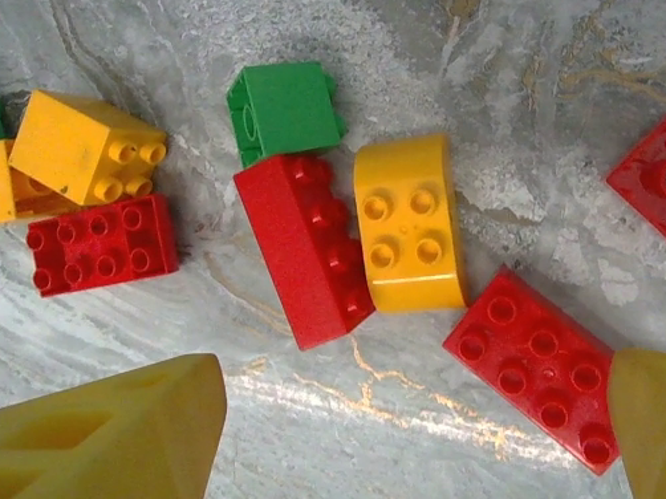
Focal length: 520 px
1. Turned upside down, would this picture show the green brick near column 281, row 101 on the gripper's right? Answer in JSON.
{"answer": "yes"}
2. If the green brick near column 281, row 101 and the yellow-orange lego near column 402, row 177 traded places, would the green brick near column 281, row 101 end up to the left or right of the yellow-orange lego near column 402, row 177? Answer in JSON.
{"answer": "right"}
